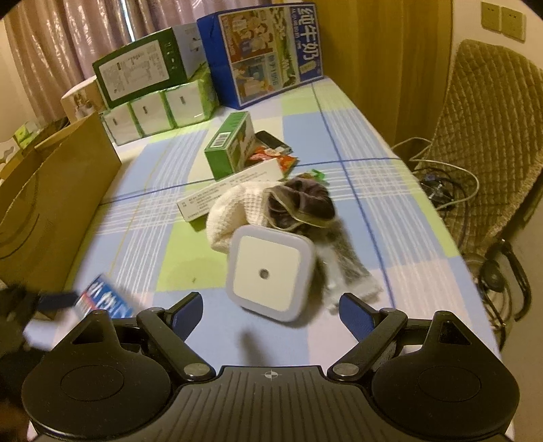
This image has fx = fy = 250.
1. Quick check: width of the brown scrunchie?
0.06 metres.
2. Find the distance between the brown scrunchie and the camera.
0.20 metres.
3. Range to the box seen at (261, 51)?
0.44 metres.
